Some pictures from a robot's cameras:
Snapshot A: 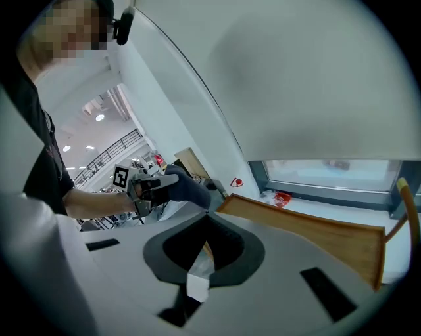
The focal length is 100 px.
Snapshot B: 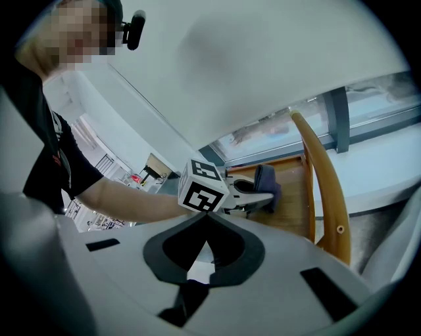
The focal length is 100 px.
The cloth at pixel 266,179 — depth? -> Approx. 20.4 cm.
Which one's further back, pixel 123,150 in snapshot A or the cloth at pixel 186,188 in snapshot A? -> Pixel 123,150 in snapshot A.
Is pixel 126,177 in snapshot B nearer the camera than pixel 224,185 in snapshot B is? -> Nope.
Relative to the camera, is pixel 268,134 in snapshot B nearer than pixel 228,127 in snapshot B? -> Nope.
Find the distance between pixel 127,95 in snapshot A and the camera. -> Approx. 151.2 cm.
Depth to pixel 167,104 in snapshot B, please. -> Approx. 56.8 cm.
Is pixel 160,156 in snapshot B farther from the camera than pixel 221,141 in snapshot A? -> Yep.
